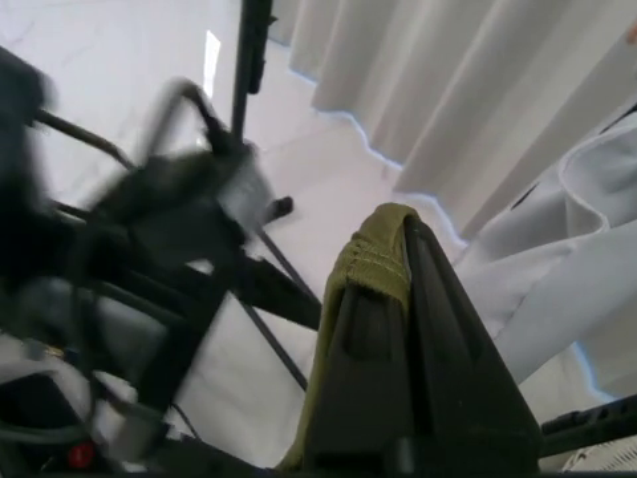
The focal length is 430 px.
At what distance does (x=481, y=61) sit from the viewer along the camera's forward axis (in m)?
0.963

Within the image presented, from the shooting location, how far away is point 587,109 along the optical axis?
84.6cm

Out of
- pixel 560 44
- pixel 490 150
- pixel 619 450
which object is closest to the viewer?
pixel 619 450

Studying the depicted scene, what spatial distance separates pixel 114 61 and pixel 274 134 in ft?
1.700

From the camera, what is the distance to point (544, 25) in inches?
33.40

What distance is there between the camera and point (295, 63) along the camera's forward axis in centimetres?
148.6

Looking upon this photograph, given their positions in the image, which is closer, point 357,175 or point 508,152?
point 508,152

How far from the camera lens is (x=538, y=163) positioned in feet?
3.212

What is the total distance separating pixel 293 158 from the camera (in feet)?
4.255

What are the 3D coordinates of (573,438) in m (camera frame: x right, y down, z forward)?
(0.301, 0.236, 0.472)

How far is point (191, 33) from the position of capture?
1489 millimetres

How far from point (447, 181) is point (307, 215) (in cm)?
43.0

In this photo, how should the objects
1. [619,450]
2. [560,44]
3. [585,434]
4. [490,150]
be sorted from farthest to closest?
[490,150], [560,44], [619,450], [585,434]

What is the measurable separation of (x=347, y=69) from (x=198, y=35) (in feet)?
1.826

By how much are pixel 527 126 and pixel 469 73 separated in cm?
18.9

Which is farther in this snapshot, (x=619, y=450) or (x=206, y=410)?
(x=206, y=410)

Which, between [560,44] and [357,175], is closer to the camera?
[560,44]

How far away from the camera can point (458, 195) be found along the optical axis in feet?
4.027

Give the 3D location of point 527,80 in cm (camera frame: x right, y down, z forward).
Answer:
(47.9, -36.4, 93.3)

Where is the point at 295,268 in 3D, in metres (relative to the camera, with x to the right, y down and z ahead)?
(-0.056, 0.075, 1.093)

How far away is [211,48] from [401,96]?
69.2 centimetres

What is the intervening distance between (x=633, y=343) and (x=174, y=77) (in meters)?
1.490

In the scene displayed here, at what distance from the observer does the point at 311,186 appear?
1256mm
